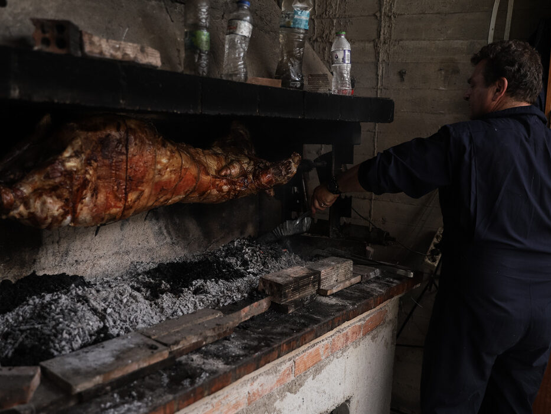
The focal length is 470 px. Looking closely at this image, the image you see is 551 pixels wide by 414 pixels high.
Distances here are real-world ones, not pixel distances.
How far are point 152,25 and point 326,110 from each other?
3.22 ft

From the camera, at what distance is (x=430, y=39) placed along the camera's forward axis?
3.75 metres

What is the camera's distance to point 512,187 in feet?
7.72

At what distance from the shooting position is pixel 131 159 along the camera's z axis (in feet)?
6.97

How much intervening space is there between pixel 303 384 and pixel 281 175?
124cm

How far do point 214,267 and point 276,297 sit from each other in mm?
599

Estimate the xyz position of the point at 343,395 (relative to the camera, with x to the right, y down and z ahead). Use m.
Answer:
(0.41, 1.13, 2.85)

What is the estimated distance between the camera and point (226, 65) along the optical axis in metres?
2.54

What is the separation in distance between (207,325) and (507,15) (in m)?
3.11

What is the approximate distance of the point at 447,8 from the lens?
3671mm

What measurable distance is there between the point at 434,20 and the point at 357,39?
637 mm

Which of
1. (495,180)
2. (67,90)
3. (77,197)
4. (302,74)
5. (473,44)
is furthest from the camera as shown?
(473,44)

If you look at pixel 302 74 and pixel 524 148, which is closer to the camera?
pixel 524 148

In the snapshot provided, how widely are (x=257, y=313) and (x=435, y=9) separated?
285cm

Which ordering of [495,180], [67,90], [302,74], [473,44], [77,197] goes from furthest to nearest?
[473,44]
[302,74]
[495,180]
[77,197]
[67,90]

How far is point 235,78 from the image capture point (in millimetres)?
2400

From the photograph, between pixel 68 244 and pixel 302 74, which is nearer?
pixel 68 244

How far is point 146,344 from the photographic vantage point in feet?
5.88

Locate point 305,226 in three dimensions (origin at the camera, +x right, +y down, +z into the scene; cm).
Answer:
(22, 14, 347)

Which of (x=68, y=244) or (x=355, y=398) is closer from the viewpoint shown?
(x=68, y=244)

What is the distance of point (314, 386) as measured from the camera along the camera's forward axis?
2543 mm

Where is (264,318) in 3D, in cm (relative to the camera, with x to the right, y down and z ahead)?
(-5, 54, 228)

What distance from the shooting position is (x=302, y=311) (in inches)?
94.4
